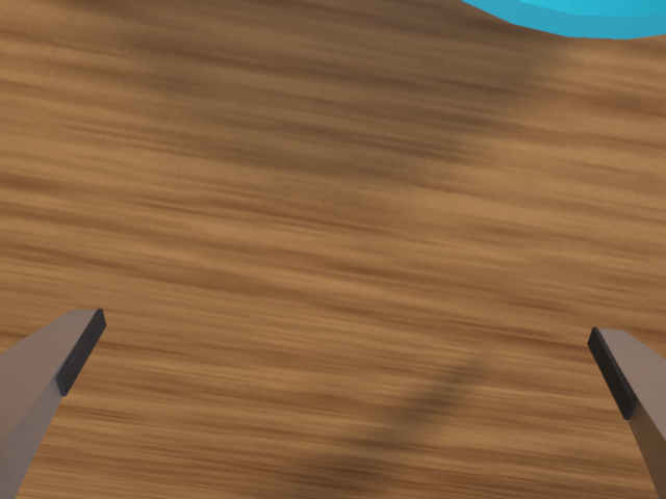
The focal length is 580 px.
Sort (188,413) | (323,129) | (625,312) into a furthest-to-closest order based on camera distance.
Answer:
(188,413) > (625,312) > (323,129)

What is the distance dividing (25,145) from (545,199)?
0.381 feet

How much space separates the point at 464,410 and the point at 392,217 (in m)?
0.066

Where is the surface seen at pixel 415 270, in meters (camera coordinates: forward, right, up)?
(0.141, 0.020, -0.005)

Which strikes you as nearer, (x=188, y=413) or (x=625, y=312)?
(x=625, y=312)

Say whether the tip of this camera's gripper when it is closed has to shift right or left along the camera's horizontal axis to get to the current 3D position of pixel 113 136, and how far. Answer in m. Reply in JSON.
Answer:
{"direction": "left", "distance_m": 0.050}

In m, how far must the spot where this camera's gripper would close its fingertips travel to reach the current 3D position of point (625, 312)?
0.073

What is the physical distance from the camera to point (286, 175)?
0.129 meters

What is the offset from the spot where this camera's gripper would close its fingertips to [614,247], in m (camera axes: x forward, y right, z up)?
(0.006, 0.064, 0.018)

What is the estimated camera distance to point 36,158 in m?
0.129

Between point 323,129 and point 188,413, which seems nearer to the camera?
point 323,129

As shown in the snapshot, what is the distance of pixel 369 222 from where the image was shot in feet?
0.443

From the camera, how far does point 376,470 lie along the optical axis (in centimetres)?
18.0

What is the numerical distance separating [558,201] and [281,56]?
69 millimetres

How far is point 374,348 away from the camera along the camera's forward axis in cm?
15.5

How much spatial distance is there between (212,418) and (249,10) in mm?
113

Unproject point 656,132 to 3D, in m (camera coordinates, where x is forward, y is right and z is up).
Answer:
(0.122, 0.068, 0.025)

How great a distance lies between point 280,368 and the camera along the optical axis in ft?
0.522

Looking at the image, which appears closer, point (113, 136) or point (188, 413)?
point (113, 136)

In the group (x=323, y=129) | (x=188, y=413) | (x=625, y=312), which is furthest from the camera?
(x=188, y=413)

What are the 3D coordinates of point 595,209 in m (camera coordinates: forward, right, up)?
(0.132, 0.060, 0.009)

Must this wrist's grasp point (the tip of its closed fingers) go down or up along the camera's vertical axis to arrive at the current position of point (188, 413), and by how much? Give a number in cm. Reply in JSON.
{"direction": "down", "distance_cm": 3.1}

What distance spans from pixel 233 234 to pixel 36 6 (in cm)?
6.1

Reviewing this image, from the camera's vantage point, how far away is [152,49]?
116mm

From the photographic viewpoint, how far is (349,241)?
0.138 metres

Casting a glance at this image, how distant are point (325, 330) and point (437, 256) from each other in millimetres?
36

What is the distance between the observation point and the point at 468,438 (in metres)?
0.171
